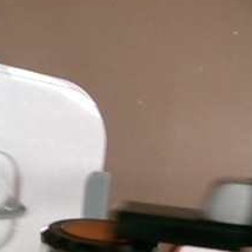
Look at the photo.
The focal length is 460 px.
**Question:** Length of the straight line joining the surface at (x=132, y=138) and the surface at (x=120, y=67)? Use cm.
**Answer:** In the real scene, the surface at (x=132, y=138) and the surface at (x=120, y=67) are separated by 10.8 cm, point to point.

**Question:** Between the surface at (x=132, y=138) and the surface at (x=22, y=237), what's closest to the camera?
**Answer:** Of the surface at (x=132, y=138) and the surface at (x=22, y=237), the camera is closer to the surface at (x=22, y=237).

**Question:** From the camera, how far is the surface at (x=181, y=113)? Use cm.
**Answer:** From the viewpoint of this photo, the surface at (x=181, y=113) is 78.5 cm away.

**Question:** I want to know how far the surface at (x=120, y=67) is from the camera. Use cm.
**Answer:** Judging by eye, the surface at (x=120, y=67) is 68.7 cm from the camera.

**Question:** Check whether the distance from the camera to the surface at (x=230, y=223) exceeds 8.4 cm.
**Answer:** yep

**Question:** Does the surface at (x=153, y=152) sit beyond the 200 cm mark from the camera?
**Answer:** nope

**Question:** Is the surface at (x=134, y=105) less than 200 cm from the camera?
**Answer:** yep

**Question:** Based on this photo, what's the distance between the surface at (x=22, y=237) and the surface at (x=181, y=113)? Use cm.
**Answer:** A string stretched from the surface at (x=22, y=237) to the surface at (x=181, y=113) would measure 43.9 cm.

